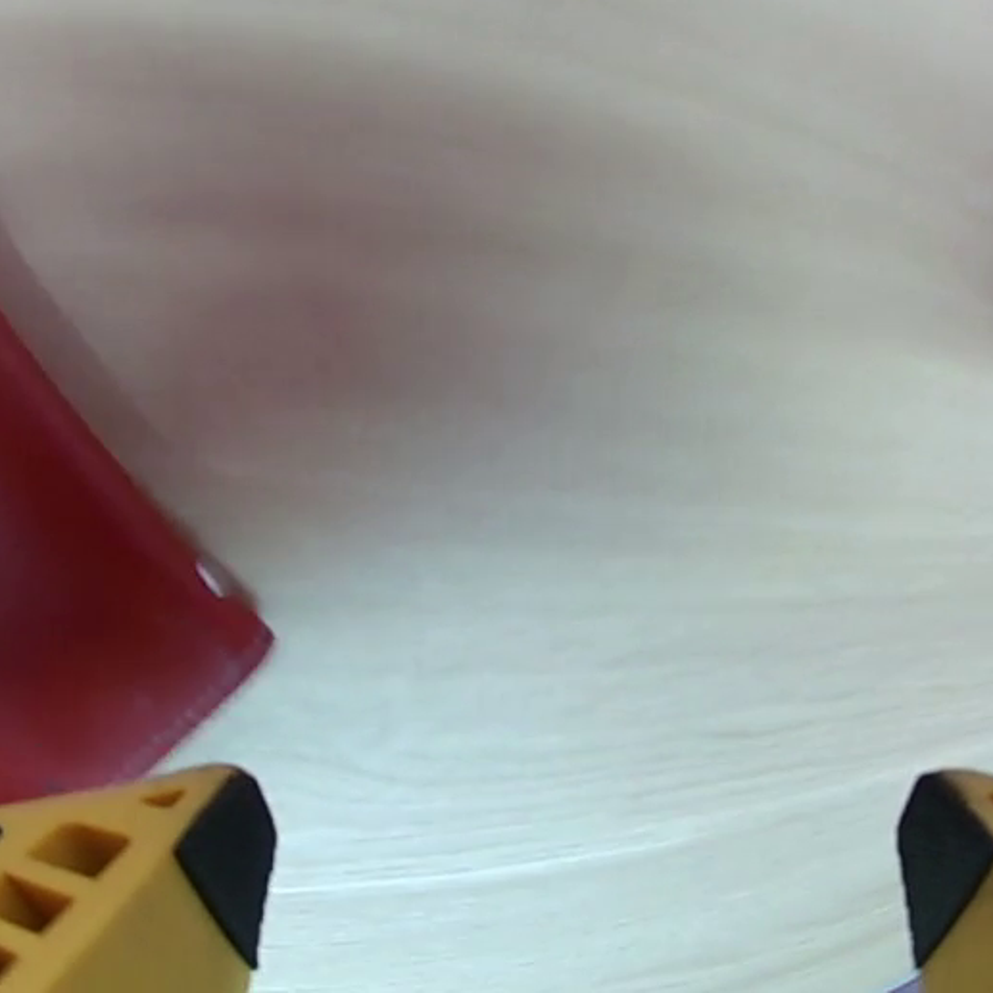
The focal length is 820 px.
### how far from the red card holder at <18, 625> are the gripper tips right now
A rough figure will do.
About 11 cm

